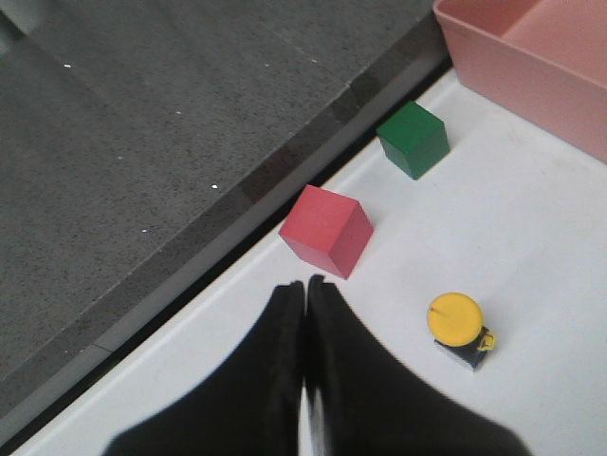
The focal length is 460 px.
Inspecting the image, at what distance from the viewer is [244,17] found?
23.60 inches

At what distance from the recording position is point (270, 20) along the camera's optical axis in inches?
22.56

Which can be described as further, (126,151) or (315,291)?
(126,151)

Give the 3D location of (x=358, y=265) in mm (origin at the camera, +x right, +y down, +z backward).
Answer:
(55, 59, -465)

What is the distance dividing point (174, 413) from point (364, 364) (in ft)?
0.104

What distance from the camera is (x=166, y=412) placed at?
0.064m

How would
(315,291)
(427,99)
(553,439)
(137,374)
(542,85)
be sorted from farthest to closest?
1. (427,99)
2. (137,374)
3. (542,85)
4. (553,439)
5. (315,291)

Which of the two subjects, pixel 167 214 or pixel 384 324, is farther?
pixel 167 214

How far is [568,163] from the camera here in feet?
1.421

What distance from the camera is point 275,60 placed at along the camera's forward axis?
0.528m

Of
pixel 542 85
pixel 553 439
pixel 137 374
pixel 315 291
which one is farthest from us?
pixel 137 374

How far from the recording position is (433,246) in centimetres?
44.5

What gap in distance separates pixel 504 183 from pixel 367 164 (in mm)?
144

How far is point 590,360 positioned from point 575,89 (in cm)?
20.9

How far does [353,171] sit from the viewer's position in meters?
0.527

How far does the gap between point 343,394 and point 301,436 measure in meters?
0.328

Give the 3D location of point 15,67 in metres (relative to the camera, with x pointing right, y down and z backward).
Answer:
(-0.493, -0.237, -0.801)

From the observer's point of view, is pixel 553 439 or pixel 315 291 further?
pixel 553 439

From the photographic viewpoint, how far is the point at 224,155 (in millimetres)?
478

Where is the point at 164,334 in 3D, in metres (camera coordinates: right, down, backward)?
(-0.153, 0.140, -0.511)

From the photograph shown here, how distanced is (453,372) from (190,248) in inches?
10.55

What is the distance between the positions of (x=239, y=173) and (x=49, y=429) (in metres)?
0.347

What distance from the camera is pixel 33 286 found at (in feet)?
1.594
